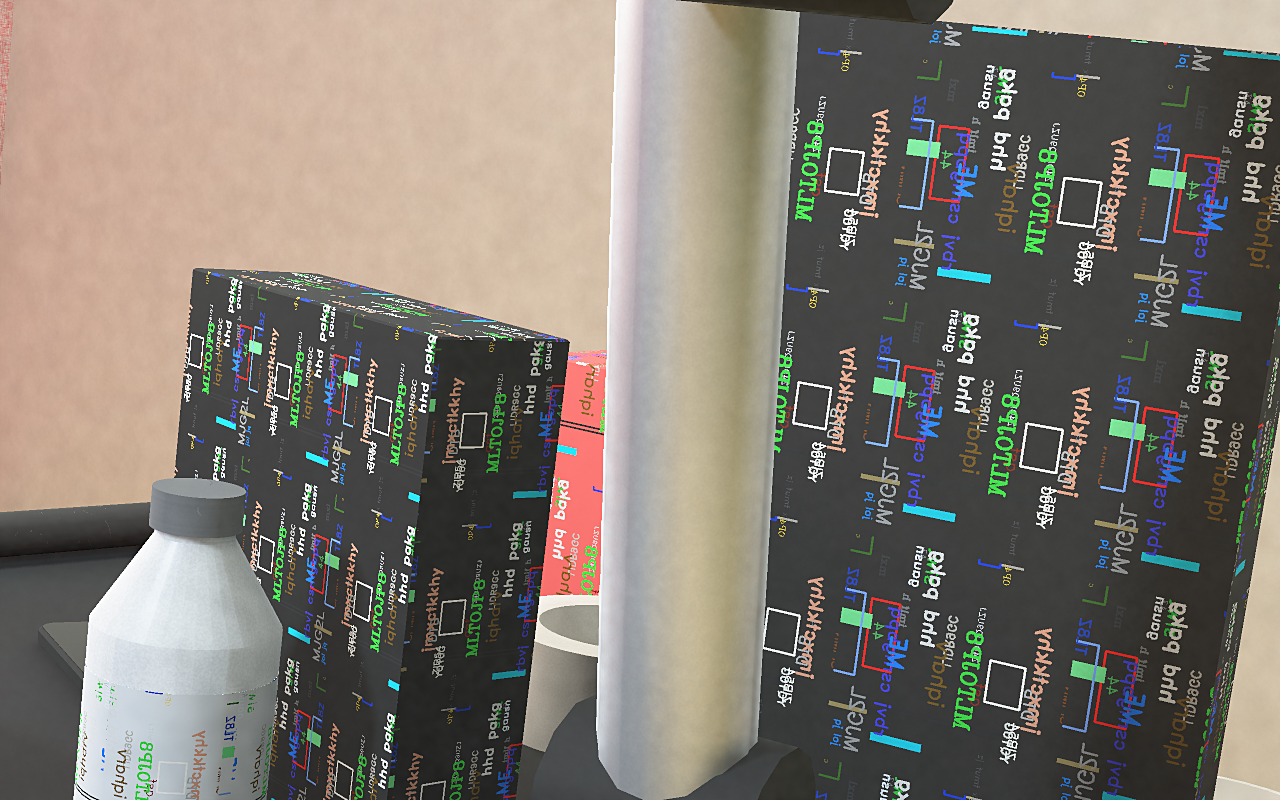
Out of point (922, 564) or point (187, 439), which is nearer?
point (922, 564)

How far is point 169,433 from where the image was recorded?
13.627ft

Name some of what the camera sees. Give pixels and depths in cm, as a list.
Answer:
- bottle [181, 661]: 61.4 cm

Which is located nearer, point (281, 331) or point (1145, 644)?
point (1145, 644)

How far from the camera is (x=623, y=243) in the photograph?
0.481 m

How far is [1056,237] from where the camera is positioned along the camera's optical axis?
2.132 ft

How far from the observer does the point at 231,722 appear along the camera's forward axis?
625 mm

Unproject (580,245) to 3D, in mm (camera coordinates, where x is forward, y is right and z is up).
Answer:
(3563, -108, 281)

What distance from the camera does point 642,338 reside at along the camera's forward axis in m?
0.483

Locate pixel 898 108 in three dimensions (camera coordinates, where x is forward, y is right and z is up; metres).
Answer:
(0.670, 0.088, 0.100)

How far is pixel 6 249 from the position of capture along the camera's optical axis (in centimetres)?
439.8

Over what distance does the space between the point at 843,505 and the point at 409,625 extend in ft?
0.518

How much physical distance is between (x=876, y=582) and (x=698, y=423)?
0.725ft

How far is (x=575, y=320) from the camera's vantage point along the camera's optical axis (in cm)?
357.8

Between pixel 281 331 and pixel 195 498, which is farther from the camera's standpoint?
pixel 281 331

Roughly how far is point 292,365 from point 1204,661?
0.331m

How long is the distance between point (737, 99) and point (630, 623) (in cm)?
13.9

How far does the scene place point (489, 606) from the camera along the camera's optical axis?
67.3 centimetres
